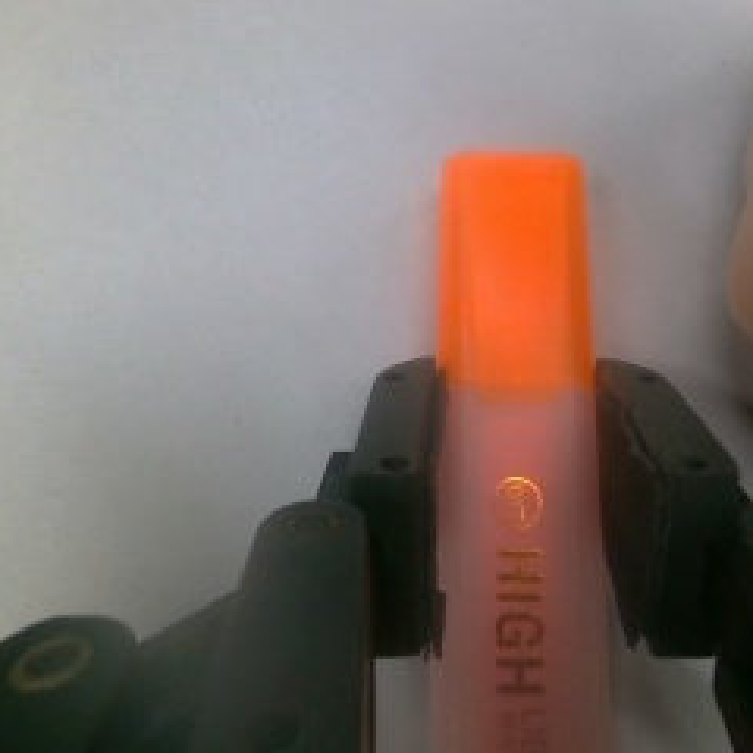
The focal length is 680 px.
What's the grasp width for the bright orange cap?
0.7 inches.
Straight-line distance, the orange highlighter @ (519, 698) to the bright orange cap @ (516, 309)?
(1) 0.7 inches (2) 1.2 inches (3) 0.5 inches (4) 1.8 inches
4
